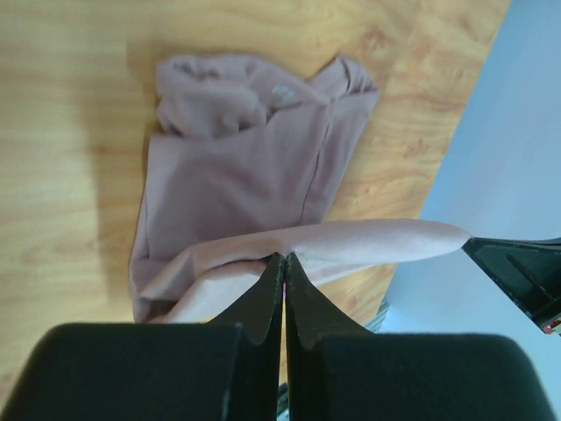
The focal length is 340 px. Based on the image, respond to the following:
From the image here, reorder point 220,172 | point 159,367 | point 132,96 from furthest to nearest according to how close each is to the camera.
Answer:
1. point 220,172
2. point 132,96
3. point 159,367

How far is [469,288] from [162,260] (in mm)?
677

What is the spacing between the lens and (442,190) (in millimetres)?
723

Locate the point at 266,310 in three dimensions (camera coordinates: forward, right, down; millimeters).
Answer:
(85, -5, 24)

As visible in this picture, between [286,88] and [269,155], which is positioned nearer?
[286,88]

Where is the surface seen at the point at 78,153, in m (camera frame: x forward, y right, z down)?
(0.203, -0.125, -0.035)

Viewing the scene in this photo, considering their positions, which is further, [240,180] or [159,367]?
[240,180]

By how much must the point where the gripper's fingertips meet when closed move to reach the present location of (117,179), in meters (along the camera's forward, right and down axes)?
(0.079, -0.112, -0.043)

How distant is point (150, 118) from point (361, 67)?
224mm

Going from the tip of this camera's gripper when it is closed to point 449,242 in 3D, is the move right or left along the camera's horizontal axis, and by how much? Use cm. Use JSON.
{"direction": "right", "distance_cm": 13.0}

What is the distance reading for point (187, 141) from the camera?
0.243 m

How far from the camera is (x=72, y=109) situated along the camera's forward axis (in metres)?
0.190

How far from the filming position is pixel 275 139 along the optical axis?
1.001ft

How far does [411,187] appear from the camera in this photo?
62.0 centimetres

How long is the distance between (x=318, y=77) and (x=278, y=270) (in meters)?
0.244

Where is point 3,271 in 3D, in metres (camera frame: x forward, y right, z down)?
(0.203, -0.170, 0.035)

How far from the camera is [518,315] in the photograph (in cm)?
67.0

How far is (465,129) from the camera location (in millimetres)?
672

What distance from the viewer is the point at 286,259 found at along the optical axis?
0.138m

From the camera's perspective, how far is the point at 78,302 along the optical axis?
24.8 cm

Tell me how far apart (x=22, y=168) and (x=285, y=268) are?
0.164 meters

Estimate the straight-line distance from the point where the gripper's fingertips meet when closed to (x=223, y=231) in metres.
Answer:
0.166

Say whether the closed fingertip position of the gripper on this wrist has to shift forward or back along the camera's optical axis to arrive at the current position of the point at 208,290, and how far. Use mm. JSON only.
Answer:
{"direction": "forward", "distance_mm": 86}

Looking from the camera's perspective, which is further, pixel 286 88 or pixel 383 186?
pixel 383 186

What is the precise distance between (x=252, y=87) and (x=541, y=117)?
580mm

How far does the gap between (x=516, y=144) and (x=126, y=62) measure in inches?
26.26

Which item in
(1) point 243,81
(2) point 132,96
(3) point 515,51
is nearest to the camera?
(2) point 132,96
